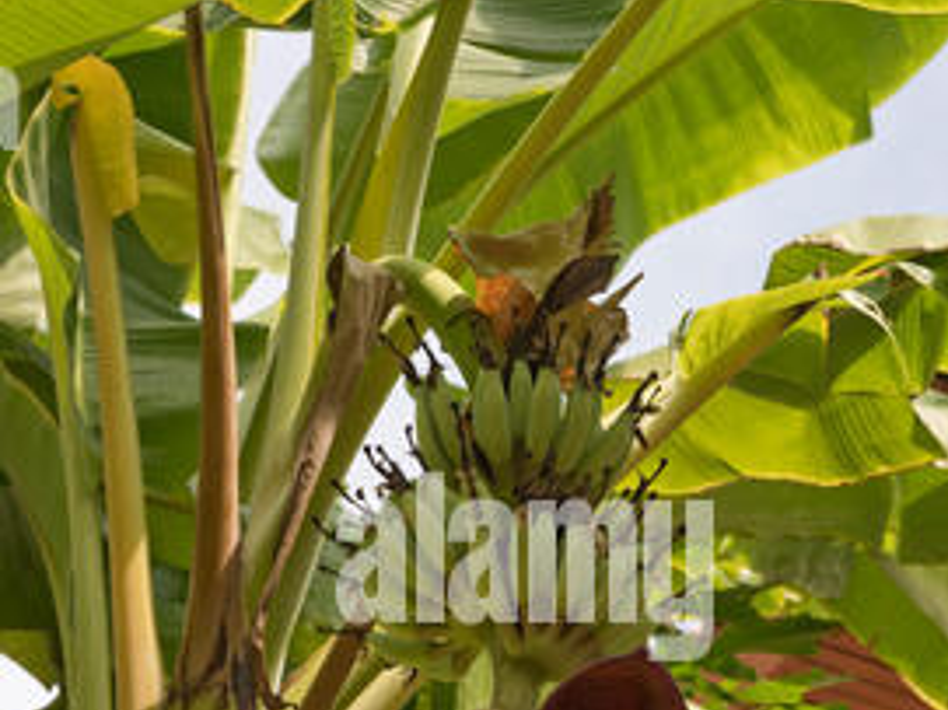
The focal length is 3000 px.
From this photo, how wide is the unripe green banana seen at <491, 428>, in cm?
Approximately 2.6 cm.
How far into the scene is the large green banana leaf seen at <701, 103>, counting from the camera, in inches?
Approximately 125.9 in.
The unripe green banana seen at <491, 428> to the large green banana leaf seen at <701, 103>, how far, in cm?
Approximately 129.7 cm.
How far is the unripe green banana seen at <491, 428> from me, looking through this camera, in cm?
Approximately 198.8 cm.
